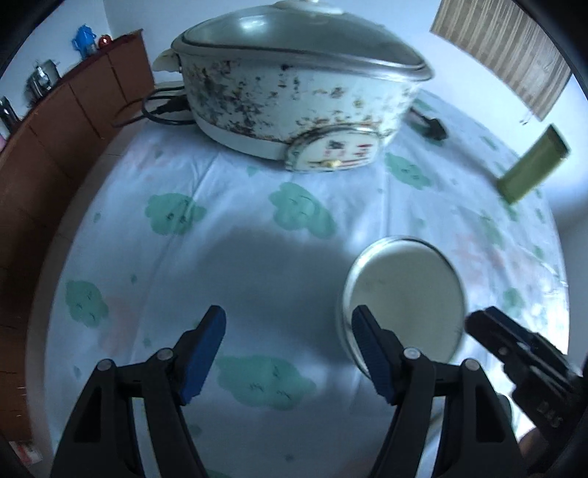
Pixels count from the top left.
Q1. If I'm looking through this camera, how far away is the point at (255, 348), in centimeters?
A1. 15.4 centimeters

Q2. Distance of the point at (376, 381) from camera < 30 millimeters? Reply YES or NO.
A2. NO

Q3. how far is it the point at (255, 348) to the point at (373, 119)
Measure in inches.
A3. 8.2 inches

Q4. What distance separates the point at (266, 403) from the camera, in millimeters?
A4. 139 millimeters

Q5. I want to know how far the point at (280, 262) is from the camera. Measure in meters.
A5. 0.179 meters

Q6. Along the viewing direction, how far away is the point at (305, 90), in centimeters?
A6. 12.5 centimeters

